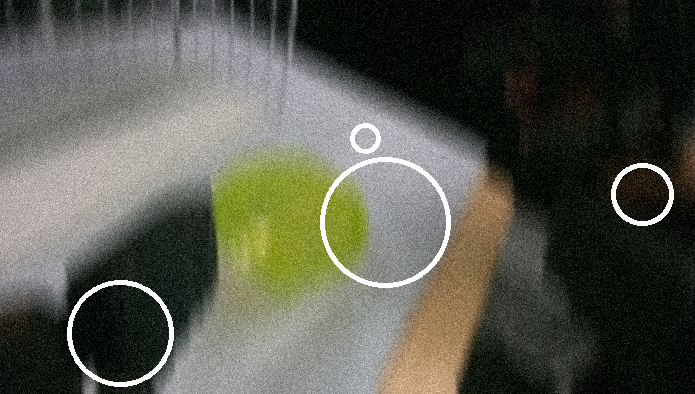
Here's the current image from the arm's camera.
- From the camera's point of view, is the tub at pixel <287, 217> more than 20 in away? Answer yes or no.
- no
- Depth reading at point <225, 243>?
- approx. 8.0 in
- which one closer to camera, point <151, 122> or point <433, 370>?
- point <433, 370>
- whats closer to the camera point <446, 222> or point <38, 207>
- point <38, 207>
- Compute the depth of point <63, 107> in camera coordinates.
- approx. 12.4 in
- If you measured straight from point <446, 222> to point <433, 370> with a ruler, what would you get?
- approx. 5.8 in
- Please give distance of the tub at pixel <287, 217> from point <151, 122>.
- approx. 7.6 in
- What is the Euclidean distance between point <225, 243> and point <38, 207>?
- approx. 5.8 in
